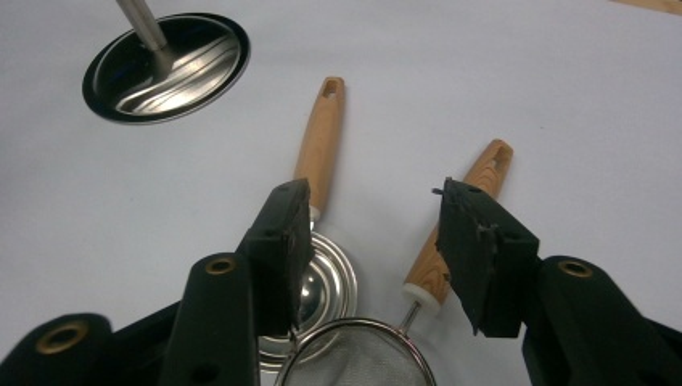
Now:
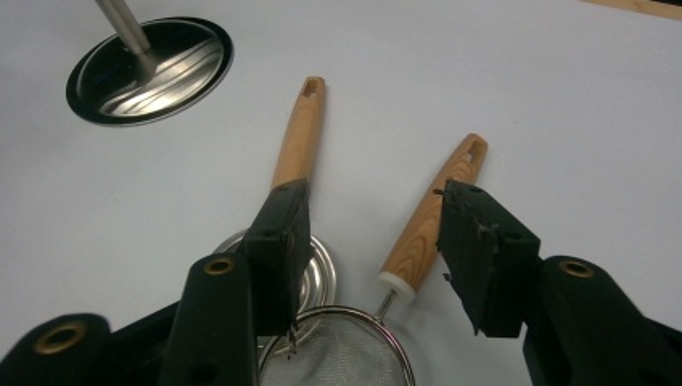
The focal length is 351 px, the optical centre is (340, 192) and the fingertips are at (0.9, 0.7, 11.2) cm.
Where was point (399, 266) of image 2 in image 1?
[425, 278]
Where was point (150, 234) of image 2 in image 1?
[166, 235]
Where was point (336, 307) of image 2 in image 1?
[358, 319]
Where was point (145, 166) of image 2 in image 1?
[161, 165]
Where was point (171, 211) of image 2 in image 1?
[187, 213]
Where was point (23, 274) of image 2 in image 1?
[37, 272]
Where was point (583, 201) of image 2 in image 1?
[608, 209]
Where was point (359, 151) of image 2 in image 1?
[380, 156]
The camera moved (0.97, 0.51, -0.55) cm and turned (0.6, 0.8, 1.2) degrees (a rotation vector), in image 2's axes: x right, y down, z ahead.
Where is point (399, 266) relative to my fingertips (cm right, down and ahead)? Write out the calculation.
In image 1: (425, 278)
Lens distortion: small
Without the rotation = (425, 278) rotated by (-0.6, -0.8, -1.2) degrees = (422, 280)
Parallax in x = 422 - 399 = 23 px
Pixels from centre = 422 - 340 = 82 px
Depth = (focal length * move right - pixels from centre * move ahead) / parallax = (351 * 0.97 - 82 * (-0.55)) / 23 = (340.47 - (-45.1)) / 23 = 385.57 / 23 = 16.8 cm
Right of the camera = (x - centre x) * depth / focal length = (399 - 340) * 16.8 / 351 = 2.8 cm
Down from the camera = (y - centre y) * depth / focal length = (266 - 192) * 16.8 / 351 = 3.5 cm
From the fingertips = (right, down, depth) - fingertips = (2.8, 3.5, 16.8) - (0.9, 0.7, 11.2) = (1.9, 2.8, 5.6) cm
Between the fingers? no
